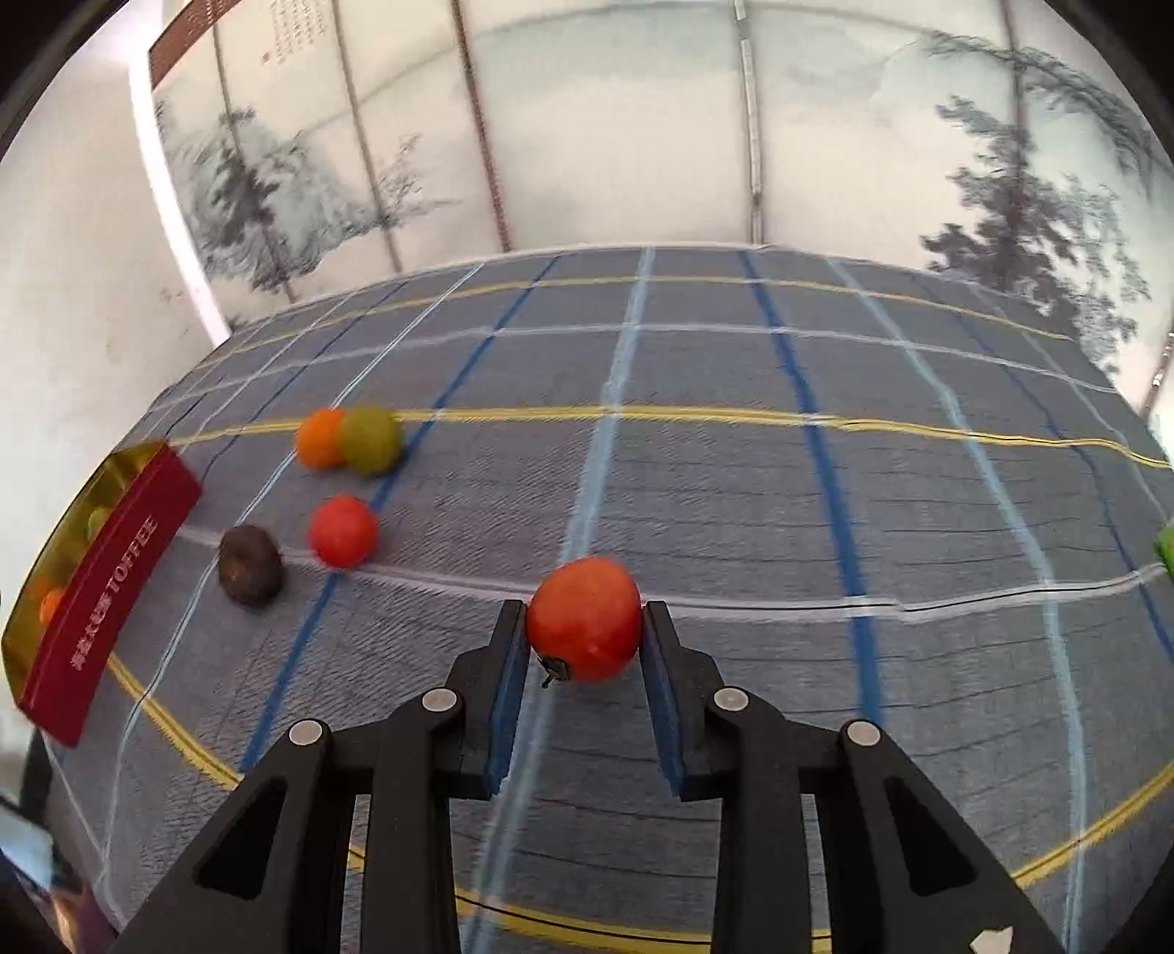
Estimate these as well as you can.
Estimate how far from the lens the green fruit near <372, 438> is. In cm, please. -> 20.4 cm
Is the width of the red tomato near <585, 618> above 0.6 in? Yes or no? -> yes
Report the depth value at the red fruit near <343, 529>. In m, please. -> 0.166 m
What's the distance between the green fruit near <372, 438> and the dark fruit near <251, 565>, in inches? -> 3.4 in
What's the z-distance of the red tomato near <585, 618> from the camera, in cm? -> 10.1 cm
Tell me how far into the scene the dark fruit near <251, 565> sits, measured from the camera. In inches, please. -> 6.3 in
